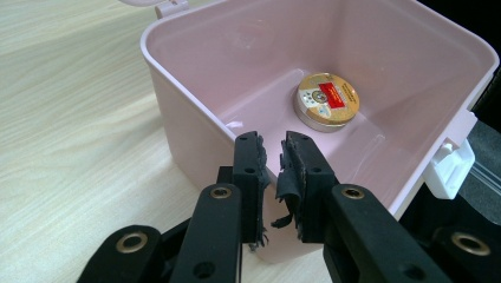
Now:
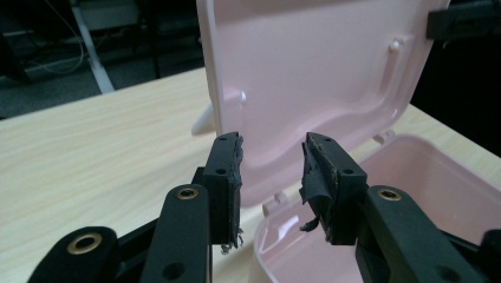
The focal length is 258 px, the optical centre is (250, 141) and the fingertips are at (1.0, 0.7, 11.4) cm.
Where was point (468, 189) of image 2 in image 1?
[397, 20]
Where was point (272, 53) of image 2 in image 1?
out of view
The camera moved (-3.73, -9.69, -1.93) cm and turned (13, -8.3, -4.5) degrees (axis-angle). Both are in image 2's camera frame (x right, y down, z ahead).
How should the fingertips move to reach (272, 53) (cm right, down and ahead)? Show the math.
In image 1: out of view, so can't triangulate
Depth by eye ≈ 16.4 cm
Right of the camera = (x - centre x) · depth / focal length = (272 - 250) · 16.4 / 258 = 1.4 cm
Down from the camera = (y - centre y) · depth / focal length = (53 - 141) · 16.4 / 258 = -5.6 cm
From the fingertips = (right, down, depth) - fingertips = (1.4, -5.6, 16.4) - (1.0, 0.7, 11.4) = (0.4, -6.3, 5.0) cm
Between the fingers? no
